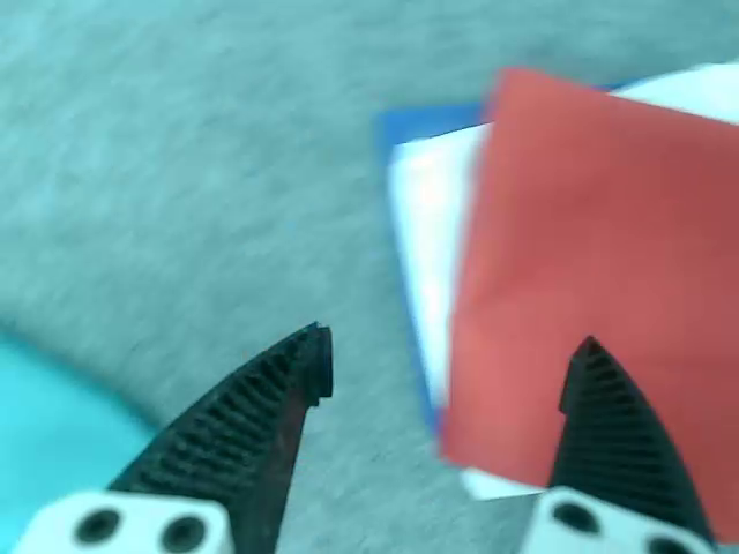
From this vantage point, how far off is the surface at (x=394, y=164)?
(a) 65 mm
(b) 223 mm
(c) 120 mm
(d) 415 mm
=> (b)
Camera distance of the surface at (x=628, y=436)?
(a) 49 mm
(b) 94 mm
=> (b)
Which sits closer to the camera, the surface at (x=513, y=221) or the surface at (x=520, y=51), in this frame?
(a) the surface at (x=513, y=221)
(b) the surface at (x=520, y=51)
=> (a)
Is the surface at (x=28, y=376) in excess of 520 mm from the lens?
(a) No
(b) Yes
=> (a)
